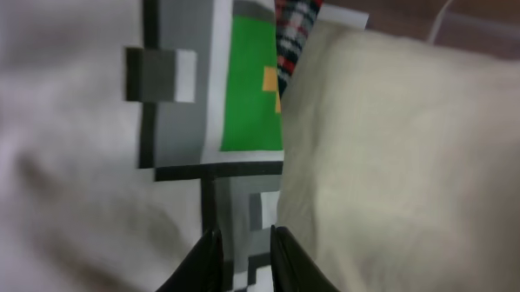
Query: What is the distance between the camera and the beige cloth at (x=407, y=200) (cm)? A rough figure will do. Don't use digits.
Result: fifteen centimetres
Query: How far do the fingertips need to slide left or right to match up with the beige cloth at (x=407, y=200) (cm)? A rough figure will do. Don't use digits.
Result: eight centimetres right
